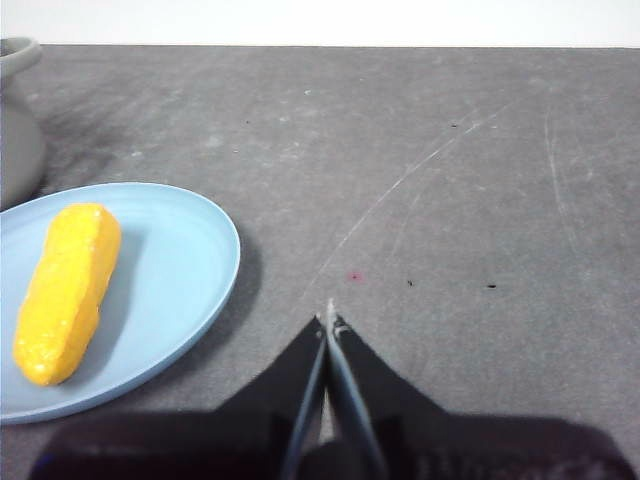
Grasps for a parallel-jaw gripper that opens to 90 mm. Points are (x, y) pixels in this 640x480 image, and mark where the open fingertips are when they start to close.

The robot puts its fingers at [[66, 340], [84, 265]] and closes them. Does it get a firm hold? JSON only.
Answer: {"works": false, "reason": "too_narrow"}

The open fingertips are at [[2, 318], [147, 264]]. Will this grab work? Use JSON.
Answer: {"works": true}

